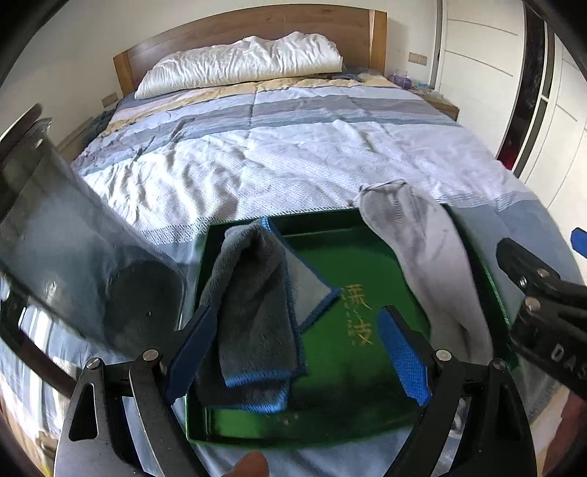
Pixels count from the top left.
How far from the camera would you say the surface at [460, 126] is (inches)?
19.5 inches

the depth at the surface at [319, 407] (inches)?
6.0 inches

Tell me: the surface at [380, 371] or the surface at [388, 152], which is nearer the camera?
The surface at [380, 371]

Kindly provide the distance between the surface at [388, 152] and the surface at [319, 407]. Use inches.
16.6 inches

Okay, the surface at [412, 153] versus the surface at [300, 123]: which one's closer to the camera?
The surface at [412, 153]

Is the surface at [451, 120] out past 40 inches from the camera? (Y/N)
N

